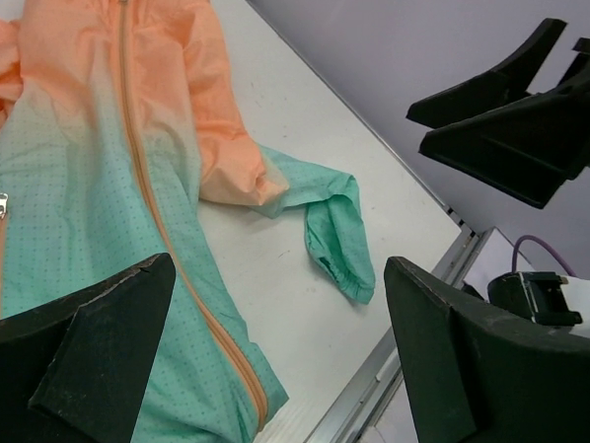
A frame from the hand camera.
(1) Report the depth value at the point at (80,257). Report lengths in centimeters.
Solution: 33.0 centimeters
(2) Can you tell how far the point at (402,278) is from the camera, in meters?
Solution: 0.129 meters
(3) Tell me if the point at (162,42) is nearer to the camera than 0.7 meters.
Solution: Yep
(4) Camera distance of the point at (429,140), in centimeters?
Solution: 23.7 centimeters
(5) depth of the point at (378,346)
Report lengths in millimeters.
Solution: 465 millimeters
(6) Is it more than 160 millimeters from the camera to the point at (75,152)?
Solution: Yep
